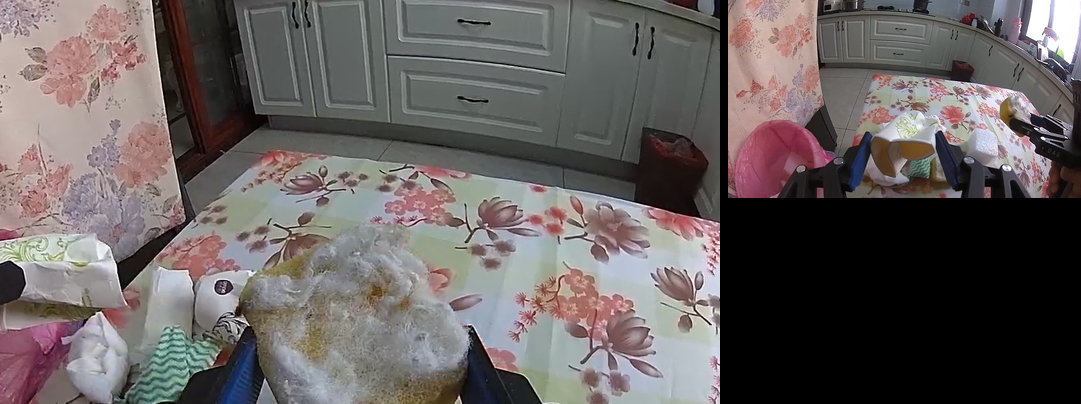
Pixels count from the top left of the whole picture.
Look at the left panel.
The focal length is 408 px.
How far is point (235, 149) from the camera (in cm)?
202.4
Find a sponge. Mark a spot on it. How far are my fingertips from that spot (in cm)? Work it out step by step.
Where the fingertips would meet: pixel (361, 349), depth ~ 12.9 cm
Sponge: pixel (356, 342), depth ~ 10.5 cm
Ahead = object depth - fingertip depth = 10.5 - 12.9 = -2.4 cm
Right of the fingertips ~ -0.2 cm
Down from the fingertips ~ -0.9 cm
Distance = sqrt(ahead**2 + right**2 + down**2) = sqrt((-2.4)**2 + (-0.2)**2 + (-0.9)**2) = 2.6 cm
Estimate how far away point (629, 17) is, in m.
1.07
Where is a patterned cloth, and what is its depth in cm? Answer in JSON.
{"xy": [165, 363], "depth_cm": 24.6}
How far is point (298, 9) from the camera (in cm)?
160.4
